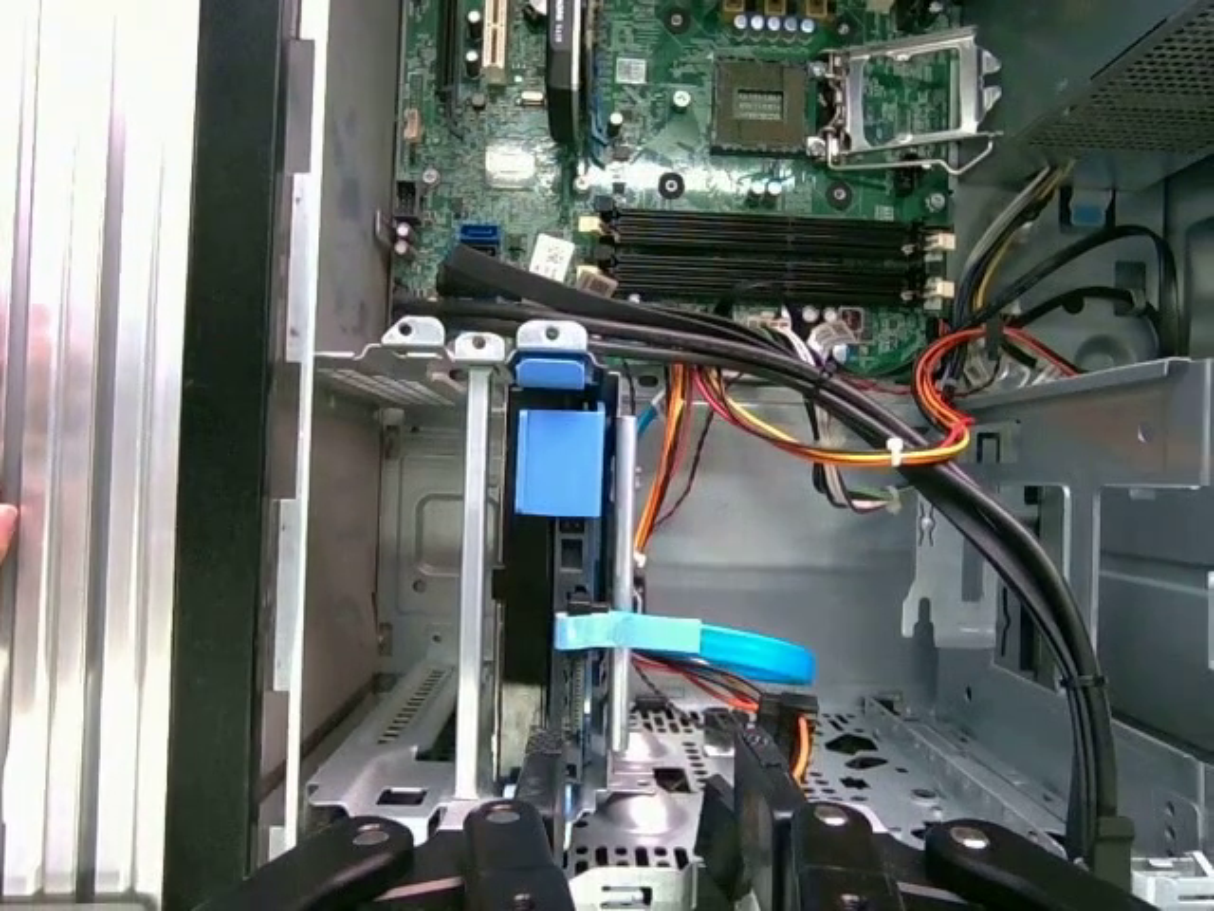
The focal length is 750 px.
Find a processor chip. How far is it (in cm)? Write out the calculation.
Location: (761, 99)
Edges: (713, 105), (808, 108)
Size in pixels = √((808 - 713)² + (108 - 105)²) = 95 px
Real size ≈ 4.2 cm
Depth = focal length · real size / size in pixels = 750 · 4.2 / 95 = 33.2 cm
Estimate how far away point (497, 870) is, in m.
0.092
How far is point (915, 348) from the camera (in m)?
0.333
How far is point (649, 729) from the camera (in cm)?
30.3
